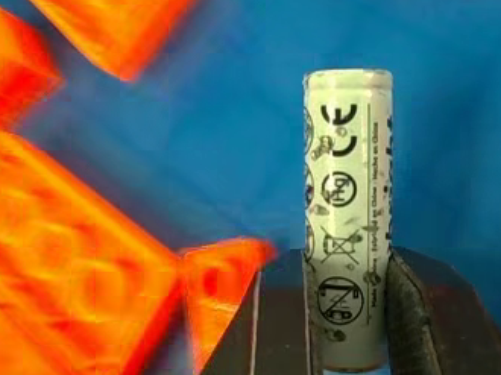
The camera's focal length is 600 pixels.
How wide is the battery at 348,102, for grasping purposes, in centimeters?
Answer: 1.3 cm.
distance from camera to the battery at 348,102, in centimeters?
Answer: 8.8 cm.
